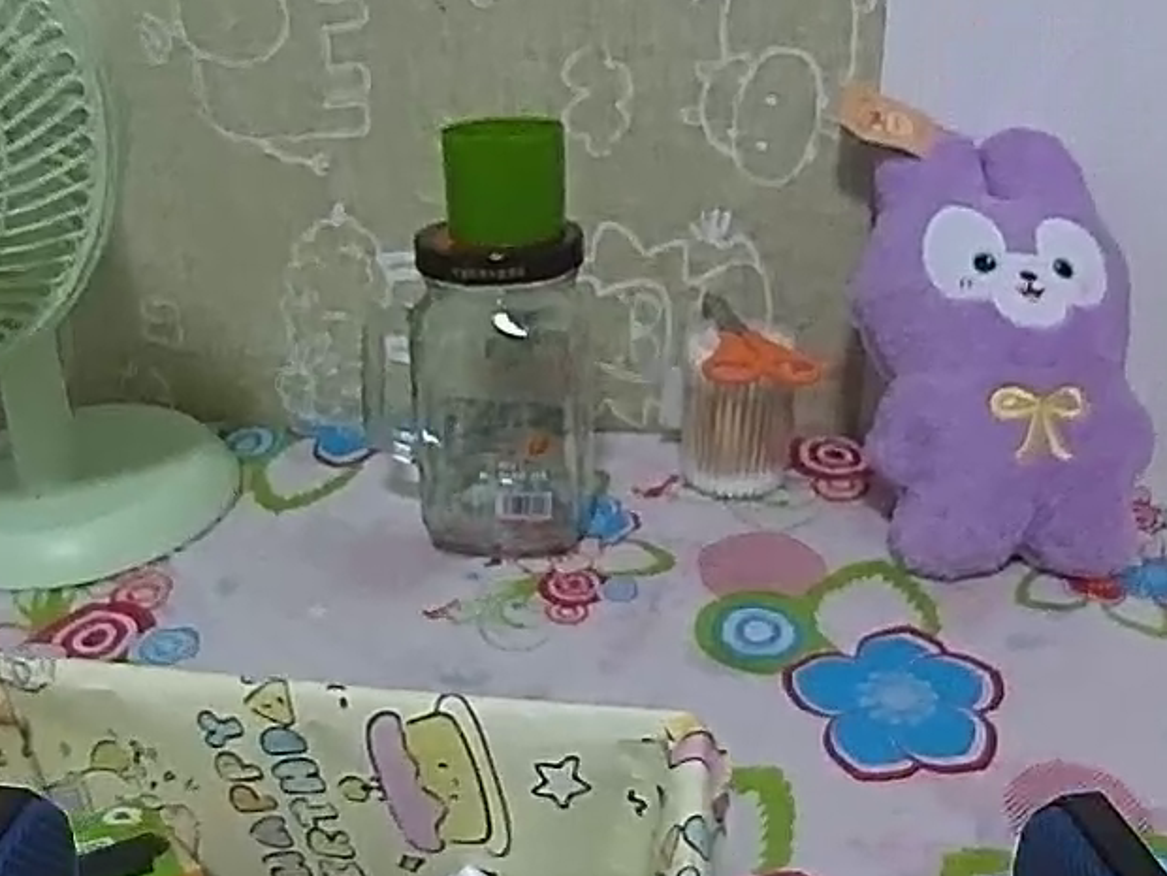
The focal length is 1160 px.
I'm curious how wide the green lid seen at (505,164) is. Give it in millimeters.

48

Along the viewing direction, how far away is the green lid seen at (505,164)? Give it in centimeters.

45.2

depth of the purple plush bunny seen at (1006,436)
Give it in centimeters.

47.0

